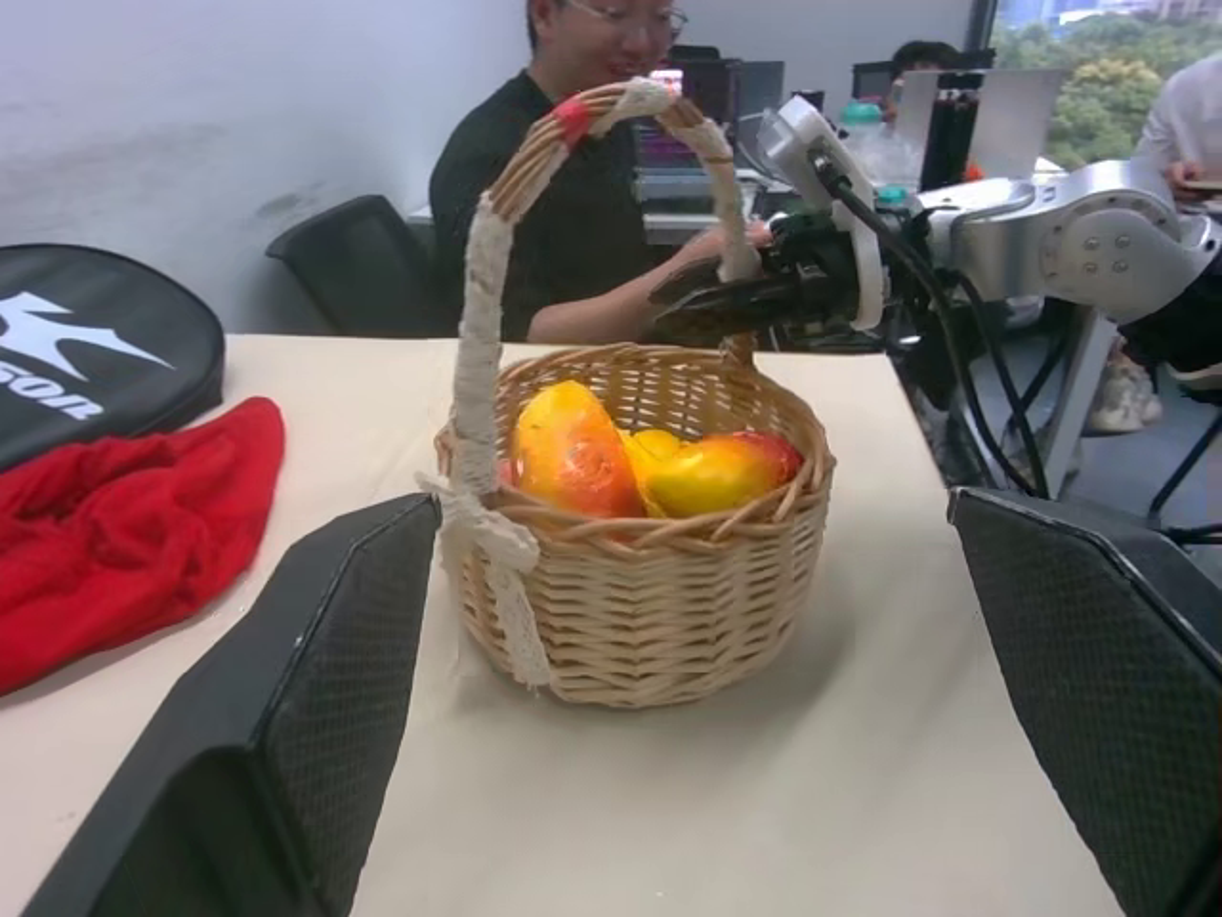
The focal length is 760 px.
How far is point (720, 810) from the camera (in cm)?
29.8
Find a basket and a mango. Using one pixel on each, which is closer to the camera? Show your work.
Basket: at (613, 612), depth: about 29.6 cm
Mango: at (569, 453), depth: about 33.9 cm
Compare the depths: 29.6 < 33.9
Closer: basket
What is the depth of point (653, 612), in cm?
29.6
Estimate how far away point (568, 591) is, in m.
0.290
